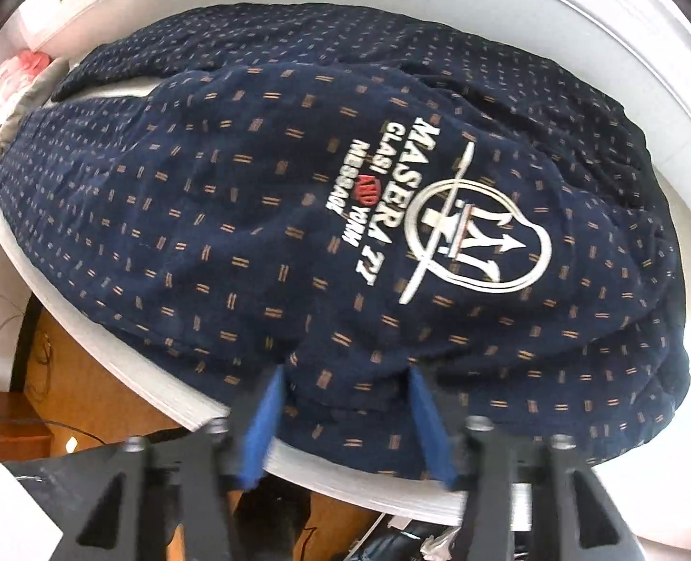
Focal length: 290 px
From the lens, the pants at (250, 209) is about 95 mm away.
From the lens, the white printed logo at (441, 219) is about 95 mm away.
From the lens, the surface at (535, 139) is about 125 mm away.
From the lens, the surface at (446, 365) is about 93 mm away.
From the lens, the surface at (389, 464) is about 82 mm away.
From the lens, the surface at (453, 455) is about 59 mm away.
